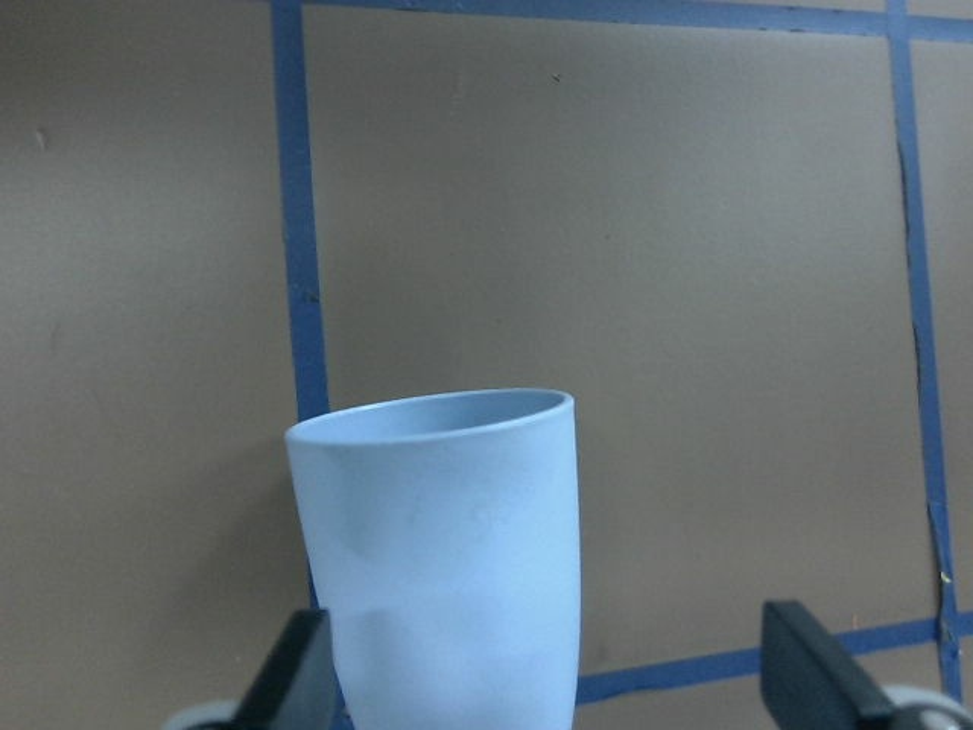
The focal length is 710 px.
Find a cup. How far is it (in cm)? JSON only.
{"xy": [437, 501], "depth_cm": 17.0}
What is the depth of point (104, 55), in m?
0.23
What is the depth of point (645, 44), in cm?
27.5
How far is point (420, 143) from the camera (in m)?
0.25
